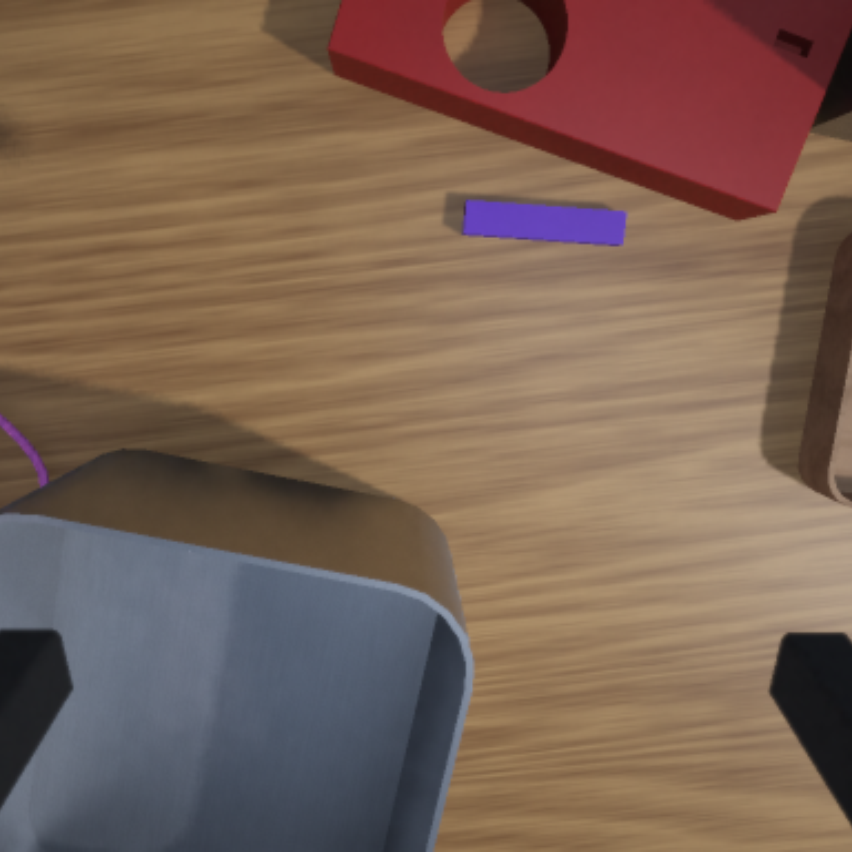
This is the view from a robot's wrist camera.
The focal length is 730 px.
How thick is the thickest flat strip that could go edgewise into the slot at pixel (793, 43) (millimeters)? 6 millimetres
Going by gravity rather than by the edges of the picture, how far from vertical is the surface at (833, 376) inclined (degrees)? 0 degrees
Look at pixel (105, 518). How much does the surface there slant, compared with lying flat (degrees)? 88 degrees
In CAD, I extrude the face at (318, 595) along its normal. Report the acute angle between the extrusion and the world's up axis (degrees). 0 degrees
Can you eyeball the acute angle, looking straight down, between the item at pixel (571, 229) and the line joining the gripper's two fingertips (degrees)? 4 degrees
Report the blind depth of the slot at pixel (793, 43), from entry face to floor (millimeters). 8 millimetres
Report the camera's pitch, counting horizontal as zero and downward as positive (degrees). 80 degrees
